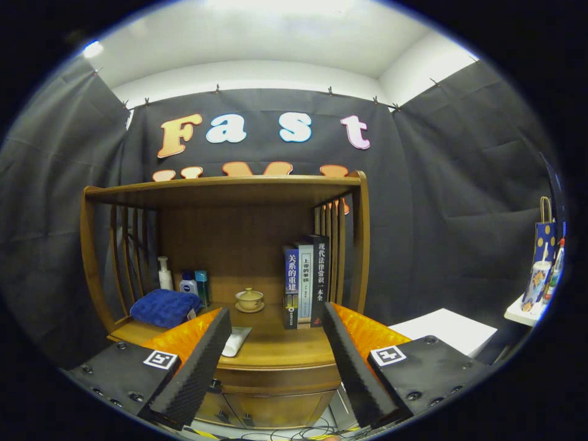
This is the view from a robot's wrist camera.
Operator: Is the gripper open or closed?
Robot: The gripper is open.
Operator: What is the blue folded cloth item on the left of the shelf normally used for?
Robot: Drying or wiping things.
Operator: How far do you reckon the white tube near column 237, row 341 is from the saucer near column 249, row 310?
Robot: 193 mm
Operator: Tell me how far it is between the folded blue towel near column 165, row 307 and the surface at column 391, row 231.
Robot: 1136 mm
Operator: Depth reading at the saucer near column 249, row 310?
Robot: 542 mm
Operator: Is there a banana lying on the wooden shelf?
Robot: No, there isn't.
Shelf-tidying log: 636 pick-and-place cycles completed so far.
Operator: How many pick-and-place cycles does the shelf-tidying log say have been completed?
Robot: The log says 636 pick-and-place cycles have been completed.
